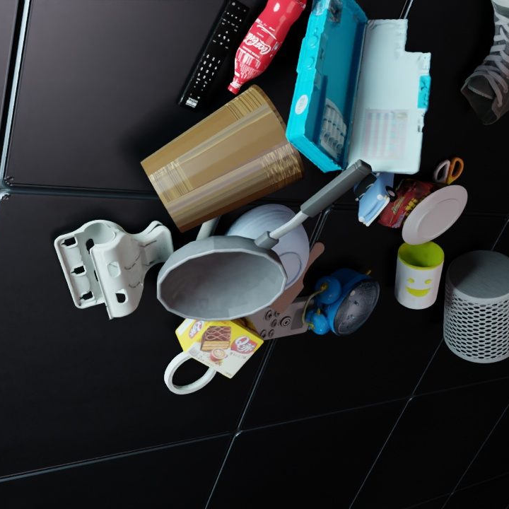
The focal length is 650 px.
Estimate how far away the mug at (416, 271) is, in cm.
120.3
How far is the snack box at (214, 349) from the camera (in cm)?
101.5
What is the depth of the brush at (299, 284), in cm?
107.4
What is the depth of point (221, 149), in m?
0.740
